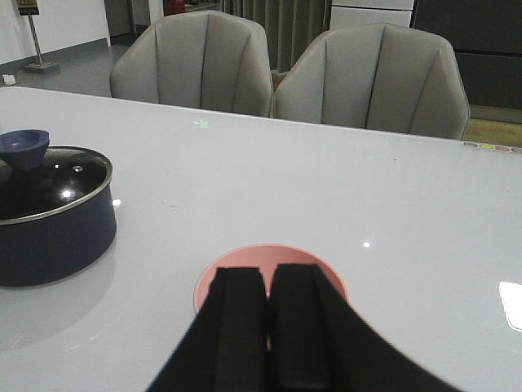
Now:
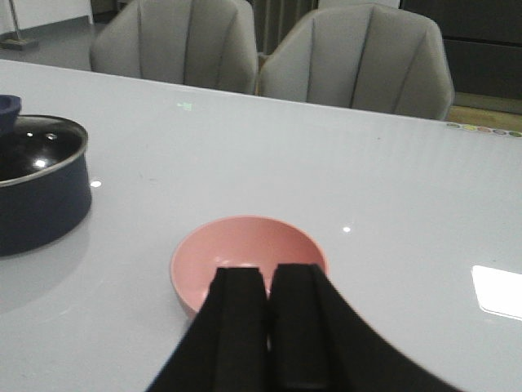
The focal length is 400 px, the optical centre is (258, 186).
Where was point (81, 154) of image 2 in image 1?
[107, 185]
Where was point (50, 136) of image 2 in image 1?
[76, 169]
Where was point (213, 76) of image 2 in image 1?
[228, 98]
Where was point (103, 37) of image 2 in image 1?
[122, 63]
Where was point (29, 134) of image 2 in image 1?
[56, 166]
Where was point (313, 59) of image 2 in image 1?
[327, 79]
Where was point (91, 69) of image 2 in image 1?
[111, 94]
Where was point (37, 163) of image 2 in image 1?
[65, 196]
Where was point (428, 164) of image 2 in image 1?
[446, 185]
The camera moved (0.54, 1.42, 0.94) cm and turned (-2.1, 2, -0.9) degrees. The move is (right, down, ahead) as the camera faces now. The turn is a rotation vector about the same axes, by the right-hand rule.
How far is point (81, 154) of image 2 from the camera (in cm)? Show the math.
Match in image 1: (107, 185)
Lens distortion: small
Without the rotation = (107, 185) rotated by (2.1, -2, 0.9) degrees = (91, 168)
Disparity in y = 168 - 154 = 14 px
Pixels from centre = 168 - 186 = -18 px
Depth = (focal length * move down - pixels from centre * move ahead) / disparity = (400 * 1.42 - (-18) * 0.94) / 14 = (568 - (-16.92)) / 14 = 584.92 / 14 = 41.8 cm
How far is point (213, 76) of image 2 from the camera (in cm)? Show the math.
Match in image 1: (228, 98)
Lens distortion: small
Without the rotation = (228, 98) rotated by (2.1, -2, 0.9) degrees = (215, 82)
Disparity in y = 82 - 76 = 6 px, too small to triangulate
Depth ~ 115.4 cm
